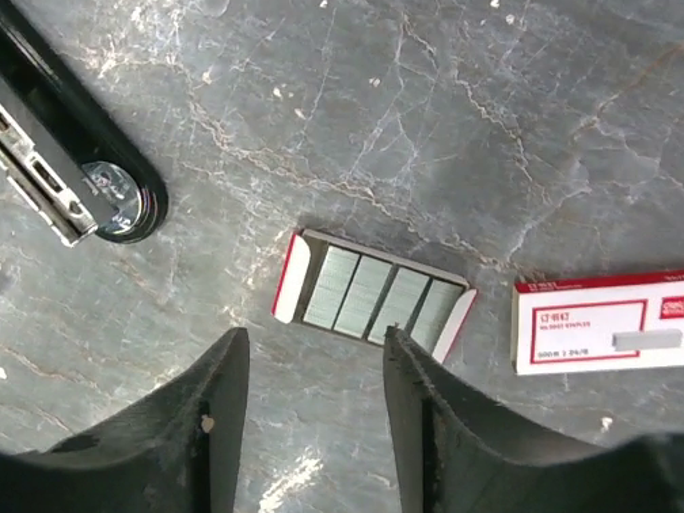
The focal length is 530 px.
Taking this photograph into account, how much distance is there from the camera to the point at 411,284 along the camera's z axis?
210 millimetres

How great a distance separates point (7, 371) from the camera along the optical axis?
0.818 feet

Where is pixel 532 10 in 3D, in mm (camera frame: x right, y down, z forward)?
(62, -79, 175)

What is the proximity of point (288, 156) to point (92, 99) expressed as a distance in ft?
0.245

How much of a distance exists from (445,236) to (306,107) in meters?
0.072

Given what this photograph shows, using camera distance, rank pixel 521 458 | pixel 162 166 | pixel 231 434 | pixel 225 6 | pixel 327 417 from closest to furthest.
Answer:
pixel 521 458 < pixel 231 434 < pixel 225 6 < pixel 162 166 < pixel 327 417

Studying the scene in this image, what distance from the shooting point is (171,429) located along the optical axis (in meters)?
0.080

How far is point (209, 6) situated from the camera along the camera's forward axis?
180 mm

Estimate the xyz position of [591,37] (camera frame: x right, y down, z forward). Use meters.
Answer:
(0.081, -0.072, 0.178)

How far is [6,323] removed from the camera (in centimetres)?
23.8

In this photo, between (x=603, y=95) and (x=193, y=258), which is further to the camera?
(x=193, y=258)

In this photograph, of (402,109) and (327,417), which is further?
(327,417)

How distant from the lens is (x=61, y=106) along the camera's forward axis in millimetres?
188

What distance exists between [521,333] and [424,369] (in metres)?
0.115

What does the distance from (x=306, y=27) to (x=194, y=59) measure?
0.041 meters

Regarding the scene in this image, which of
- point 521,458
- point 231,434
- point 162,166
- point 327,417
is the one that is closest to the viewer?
point 521,458

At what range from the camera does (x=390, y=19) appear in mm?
179

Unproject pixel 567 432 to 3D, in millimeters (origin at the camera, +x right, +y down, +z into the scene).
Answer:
(104, 81, 245)

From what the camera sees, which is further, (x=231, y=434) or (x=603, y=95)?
(x=603, y=95)

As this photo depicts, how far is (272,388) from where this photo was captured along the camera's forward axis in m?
0.244

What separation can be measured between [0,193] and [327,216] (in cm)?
13.4

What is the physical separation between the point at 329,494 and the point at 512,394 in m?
0.108

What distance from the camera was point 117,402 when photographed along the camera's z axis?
25.3 centimetres
